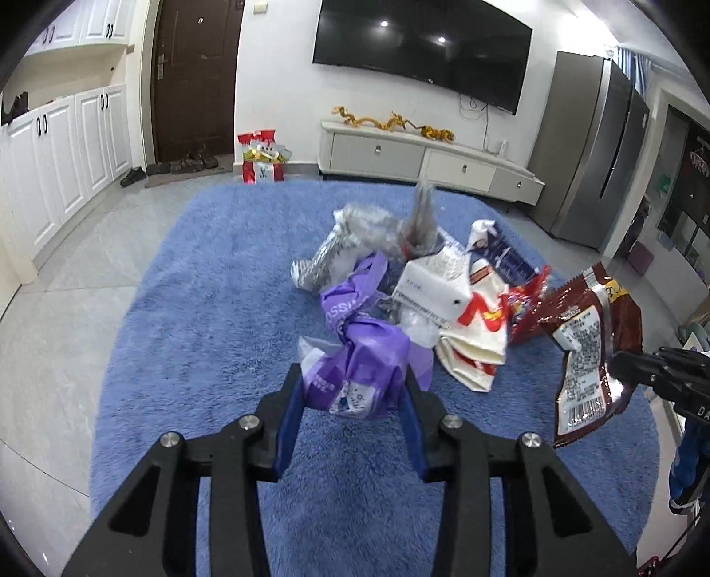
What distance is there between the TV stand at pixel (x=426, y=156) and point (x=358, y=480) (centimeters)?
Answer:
Around 181.6 cm.
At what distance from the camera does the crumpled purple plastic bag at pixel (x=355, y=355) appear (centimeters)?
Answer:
11.2 cm.
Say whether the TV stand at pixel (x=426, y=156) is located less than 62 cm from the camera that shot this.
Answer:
nope
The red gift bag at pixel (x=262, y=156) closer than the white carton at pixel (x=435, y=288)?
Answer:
nope
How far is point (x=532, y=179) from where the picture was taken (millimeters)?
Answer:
Roughly 1712 mm.
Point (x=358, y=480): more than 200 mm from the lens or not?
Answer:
nope
